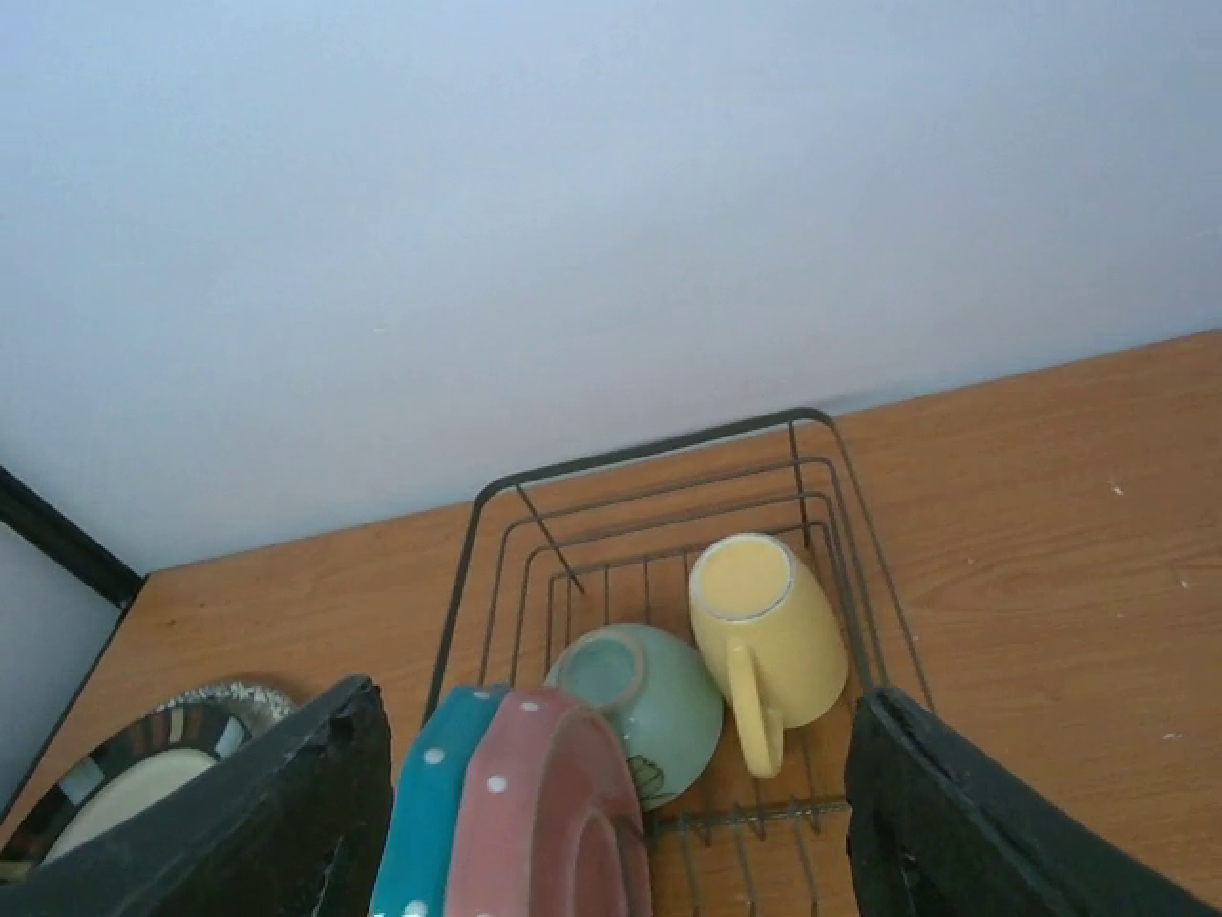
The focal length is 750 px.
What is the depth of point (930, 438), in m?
0.577
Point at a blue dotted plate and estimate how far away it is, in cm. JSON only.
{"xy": [409, 889], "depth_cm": 26.3}
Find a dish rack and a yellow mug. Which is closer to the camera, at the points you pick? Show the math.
Dish rack: pixel (579, 545), depth: about 62.3 cm
Yellow mug: pixel (766, 629), depth: about 37.7 cm
Compare the depths: 37.7 < 62.3
Closer: yellow mug
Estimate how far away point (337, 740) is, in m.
0.077
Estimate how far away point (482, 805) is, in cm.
27.5
